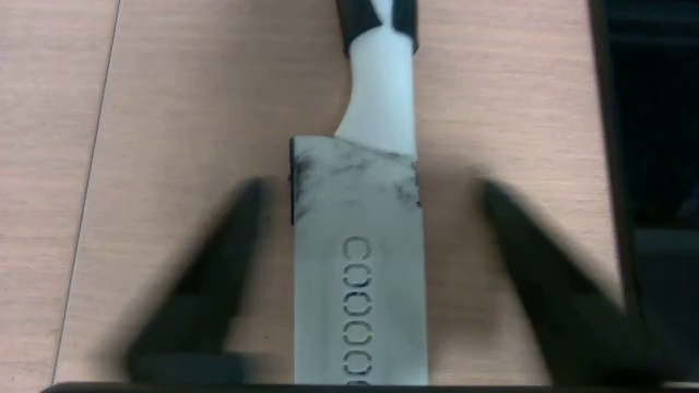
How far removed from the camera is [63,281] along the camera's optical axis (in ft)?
0.446

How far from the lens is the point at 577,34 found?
148 mm

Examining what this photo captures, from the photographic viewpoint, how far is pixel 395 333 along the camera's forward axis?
4.38 inches

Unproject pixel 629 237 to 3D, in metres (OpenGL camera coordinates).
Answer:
(0.108, -0.015, -0.136)

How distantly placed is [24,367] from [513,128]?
0.674 feet

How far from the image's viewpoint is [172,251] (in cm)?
13.7

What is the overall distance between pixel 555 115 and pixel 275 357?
143 millimetres

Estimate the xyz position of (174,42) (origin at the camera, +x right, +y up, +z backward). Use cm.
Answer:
(-7.2, 6.5, -14.7)

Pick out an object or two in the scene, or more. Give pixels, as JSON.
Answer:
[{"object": "blade", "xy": [355, 272]}]

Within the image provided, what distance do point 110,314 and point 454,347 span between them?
129mm

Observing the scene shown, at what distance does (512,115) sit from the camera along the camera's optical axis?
143mm

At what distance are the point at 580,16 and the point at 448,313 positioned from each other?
13.6 centimetres

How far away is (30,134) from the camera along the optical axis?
14.2cm

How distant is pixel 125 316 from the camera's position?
0.436 ft

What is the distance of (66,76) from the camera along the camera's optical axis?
0.474 ft
